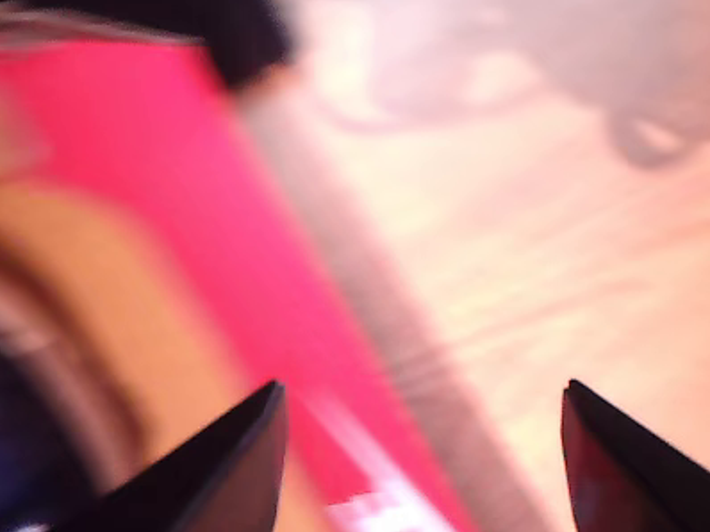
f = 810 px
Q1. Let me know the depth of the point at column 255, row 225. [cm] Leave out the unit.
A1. 24.9

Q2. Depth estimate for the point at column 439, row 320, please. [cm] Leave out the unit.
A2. 27.3

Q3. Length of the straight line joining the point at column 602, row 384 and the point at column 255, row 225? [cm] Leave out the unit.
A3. 12.2

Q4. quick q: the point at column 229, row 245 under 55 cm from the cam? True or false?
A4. True.

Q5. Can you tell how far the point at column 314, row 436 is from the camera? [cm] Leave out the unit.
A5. 21.7

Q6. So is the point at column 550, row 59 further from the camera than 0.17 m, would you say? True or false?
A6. True.

